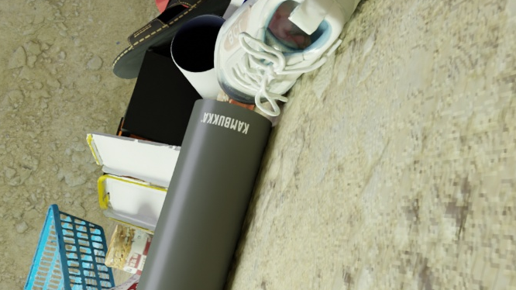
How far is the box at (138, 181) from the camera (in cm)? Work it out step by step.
Edges: (86, 138), (178, 156)
Actual size: about 11.9 cm
Size in the image = sqrt((178 - 86)^2 + (156 - 138)^2) = 94 px
Focal length: about 710 px
Distance = focal length * actual size / size in the image = 710 * 11.9 / 94 = 89.9 cm
